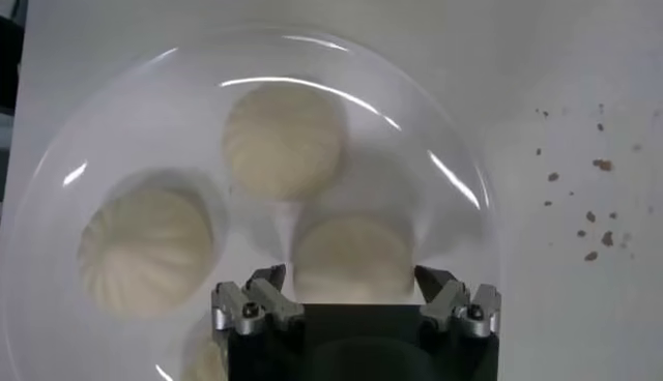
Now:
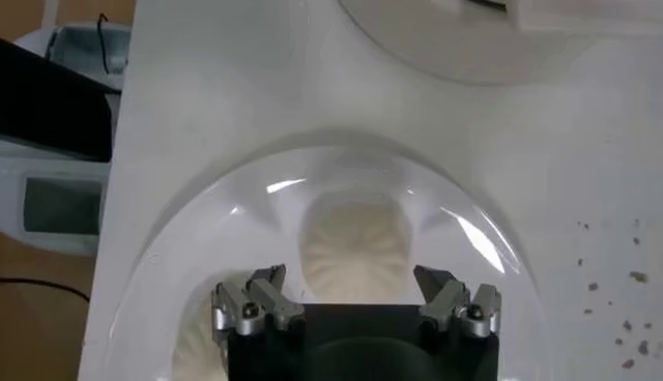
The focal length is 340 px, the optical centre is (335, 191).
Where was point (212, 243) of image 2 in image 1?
[132, 139]
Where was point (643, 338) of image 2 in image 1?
[608, 228]
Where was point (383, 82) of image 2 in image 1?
out of view
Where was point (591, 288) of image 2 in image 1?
[551, 178]
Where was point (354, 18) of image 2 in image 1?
out of view
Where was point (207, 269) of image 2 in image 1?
[128, 168]
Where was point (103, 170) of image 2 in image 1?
hidden
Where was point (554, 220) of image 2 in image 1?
[510, 108]
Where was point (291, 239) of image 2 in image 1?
[219, 134]
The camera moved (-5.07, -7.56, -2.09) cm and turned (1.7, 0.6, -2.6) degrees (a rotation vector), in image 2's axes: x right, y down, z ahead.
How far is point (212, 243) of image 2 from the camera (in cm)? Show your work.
In image 1: (132, 139)
Lens distortion: small
Without the rotation = (132, 139) rotated by (-1.7, -0.6, 2.6) degrees = (130, 140)
Disparity in y = 140 - 243 = -103 px
Pixels from centre = 140 - 191 = -51 px
Depth = (focal length * move down - pixels from centre * move ahead) / disparity = (340 * (-7.56) - (-51) * (-2.09)) / (-103) = (-2570.4 - 106.59) / (-103) = -2676.99 / (-103) = 26.0 cm
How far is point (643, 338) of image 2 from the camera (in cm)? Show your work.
In image 1: (608, 228)
Lens distortion: small
Without the rotation = (608, 228) rotated by (-1.7, -0.6, 2.6) degrees = (601, 250)
Disparity in y = 250 - 338 = -88 px
Pixels from centre = 250 - 191 = 59 px
Depth = (focal length * move down - pixels from centre * move ahead) / disparity = (340 * (-7.56) - 59 * (-2.09)) / (-88) = (-2570.4 - (-123.31)) / (-88) = -2447.09 / (-88) = 27.8 cm
